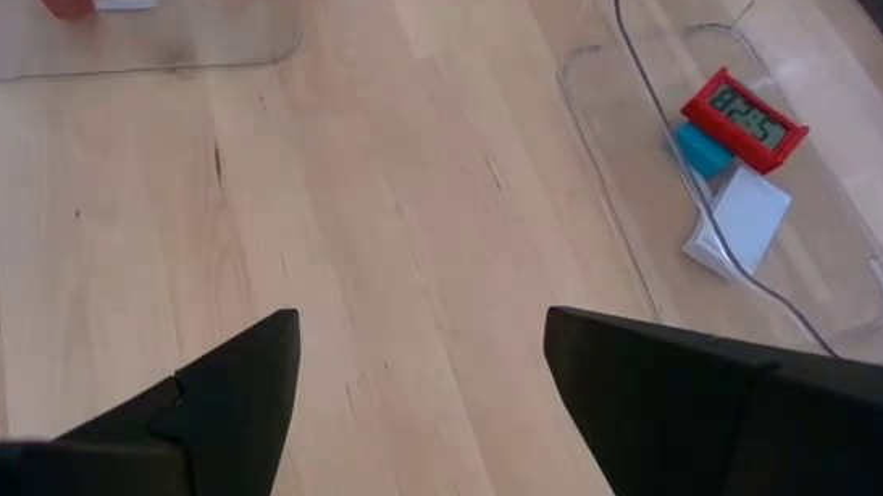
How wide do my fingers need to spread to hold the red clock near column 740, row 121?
~1.4 inches
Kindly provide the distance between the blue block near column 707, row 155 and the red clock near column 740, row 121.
~1.0 inches
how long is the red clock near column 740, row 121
~2.5 inches
